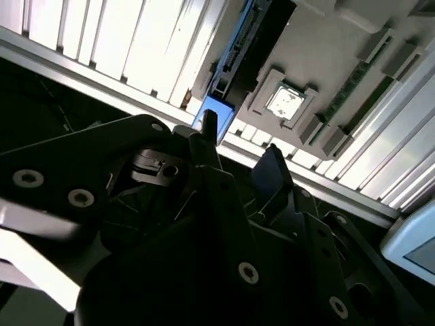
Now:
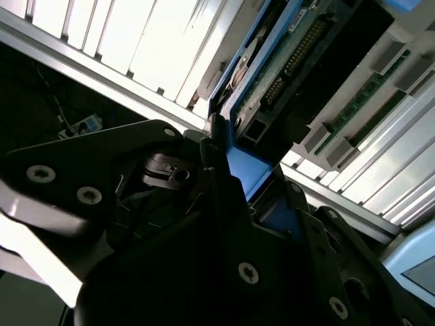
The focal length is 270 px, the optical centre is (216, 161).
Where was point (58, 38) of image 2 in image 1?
[54, 50]
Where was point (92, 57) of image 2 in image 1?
[87, 65]
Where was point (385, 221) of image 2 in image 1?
[383, 206]
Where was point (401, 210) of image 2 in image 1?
[399, 194]
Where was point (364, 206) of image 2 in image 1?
[362, 192]
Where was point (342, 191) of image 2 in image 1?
[338, 178]
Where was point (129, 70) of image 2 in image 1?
[123, 76]
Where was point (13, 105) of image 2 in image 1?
[19, 116]
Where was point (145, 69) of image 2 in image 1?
[138, 73]
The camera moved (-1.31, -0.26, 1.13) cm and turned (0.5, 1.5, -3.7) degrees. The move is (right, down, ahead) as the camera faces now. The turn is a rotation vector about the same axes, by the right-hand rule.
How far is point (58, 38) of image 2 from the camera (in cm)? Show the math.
In image 1: (54, 50)
Lens distortion: small
Without the rotation = (54, 50) rotated by (-0.5, -1.5, 3.7) degrees = (52, 40)
Shift in x = 52 − 58 = -6 px, too small to triangulate
Estimated depth ≈ 29.9 cm
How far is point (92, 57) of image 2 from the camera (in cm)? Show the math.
In image 1: (87, 65)
Lens distortion: small
Without the rotation = (87, 65) rotated by (-0.5, -1.5, 3.7) degrees = (85, 58)
Shift in x = 85 − 92 = -7 px, too small to triangulate
Estimated depth ≈ 30.8 cm
